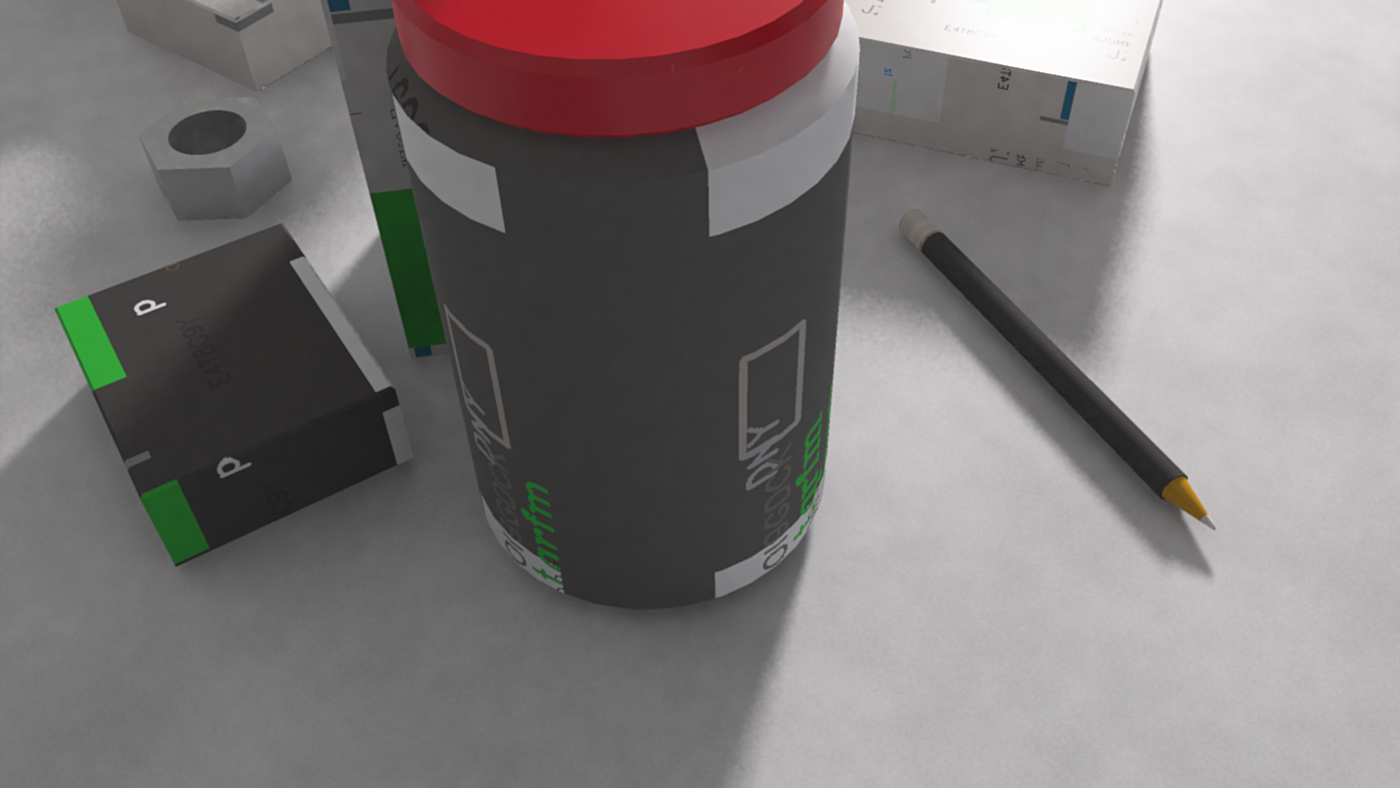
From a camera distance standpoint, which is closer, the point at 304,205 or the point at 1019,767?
the point at 1019,767

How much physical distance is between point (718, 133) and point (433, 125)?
0.164 ft

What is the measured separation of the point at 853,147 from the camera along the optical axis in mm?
440

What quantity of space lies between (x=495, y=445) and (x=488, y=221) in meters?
0.068

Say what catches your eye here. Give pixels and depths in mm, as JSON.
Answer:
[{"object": "box", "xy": [234, 390], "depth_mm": 328}, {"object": "nut", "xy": [221, 173], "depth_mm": 407}]

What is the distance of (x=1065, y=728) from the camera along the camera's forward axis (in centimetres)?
29.0

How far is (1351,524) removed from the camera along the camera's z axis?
32.8cm

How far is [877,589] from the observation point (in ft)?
1.039

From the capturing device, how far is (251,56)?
0.460 metres

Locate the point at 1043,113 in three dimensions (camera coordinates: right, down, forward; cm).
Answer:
(10.9, -8.9, 41.3)

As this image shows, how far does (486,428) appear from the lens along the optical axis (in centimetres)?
28.3

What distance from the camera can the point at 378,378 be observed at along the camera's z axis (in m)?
0.330

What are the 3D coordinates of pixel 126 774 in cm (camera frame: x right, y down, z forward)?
(-12.6, 8.4, 28.7)

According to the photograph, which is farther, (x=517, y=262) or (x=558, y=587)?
(x=558, y=587)

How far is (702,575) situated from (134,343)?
16.3 centimetres

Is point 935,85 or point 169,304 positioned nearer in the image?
point 169,304

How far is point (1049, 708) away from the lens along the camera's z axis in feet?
0.964

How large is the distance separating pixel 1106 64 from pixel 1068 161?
0.032 m
